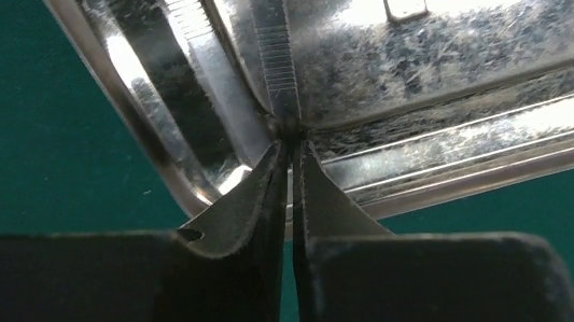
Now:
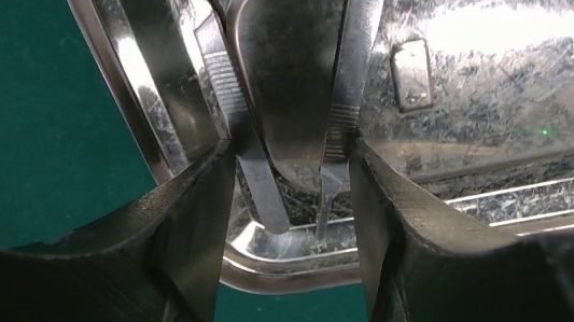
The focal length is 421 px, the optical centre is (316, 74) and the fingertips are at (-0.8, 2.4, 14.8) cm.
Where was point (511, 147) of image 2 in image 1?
[520, 56]
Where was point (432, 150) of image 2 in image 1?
[432, 67]
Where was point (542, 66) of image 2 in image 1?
out of view
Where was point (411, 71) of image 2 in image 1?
out of view
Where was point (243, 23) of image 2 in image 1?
out of view
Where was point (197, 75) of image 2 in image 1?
[158, 2]
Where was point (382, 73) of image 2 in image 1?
out of view
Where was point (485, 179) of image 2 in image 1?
[494, 98]
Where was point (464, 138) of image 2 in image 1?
[467, 50]
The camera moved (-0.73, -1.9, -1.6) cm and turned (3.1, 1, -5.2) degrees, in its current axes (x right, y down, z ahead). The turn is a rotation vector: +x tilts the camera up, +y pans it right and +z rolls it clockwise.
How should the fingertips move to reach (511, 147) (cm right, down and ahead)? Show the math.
Same point in image 1: (520, 56)
Lens distortion: small
Without the rotation = (520, 56) rotated by (-3.1, -1, 5.2) degrees = (511, 97)
Disparity in y = 97 - 147 = -50 px
Pixels from centre = 97 - 74 = 23 px
Depth = (focal length × move down - pixels from centre × move ahead) / disparity = (421 × (-1.9) - 23 × (-1.6)) / (-50) = (-799.9 - (-36.8)) / (-50) = -763.1 / (-50) = 15.3 cm
Right of the camera = (x - centre x) × depth / focal length = (511 - 316) × 15.3 / 421 = 7.1 cm
Down from the camera = (y - centre y) × depth / focal length = (147 - 74) × 15.3 / 421 = 2.7 cm
From the fingertips = (right, down, depth) - fingertips = (7.1, 2.7, 15.3) - (-0.8, 2.4, 14.8) = (7.9, 0.3, 0.5) cm
Between the fingers? no
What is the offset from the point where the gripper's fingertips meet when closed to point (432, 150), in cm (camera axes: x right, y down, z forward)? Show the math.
Same point in image 1: (432, 67)
Lens distortion: small
Without the rotation = (432, 67) rotated by (-3.1, -1, 5.2) degrees = (423, 100)
Disparity in y = 100 - 150 = -50 px
Pixels from centre = 100 - 74 = 26 px
Depth = (focal length × move down - pixels from centre × move ahead) / disparity = (421 × (-1.9) - 26 × (-1.6)) / (-50) = (-799.9 - (-41.6)) / (-50) = -758.3 / (-50) = 15.2 cm
Right of the camera = (x - centre x) × depth / focal length = (432 - 316) × 15.2 / 421 = 4.2 cm
Down from the camera = (y - centre y) × depth / focal length = (150 - 74) × 15.2 / 421 = 2.7 cm
From the fingertips = (right, down, depth) - fingertips = (4.2, 2.7, 15.2) - (-0.8, 2.4, 14.8) = (5.0, 0.3, 0.4) cm
Between the fingers? no
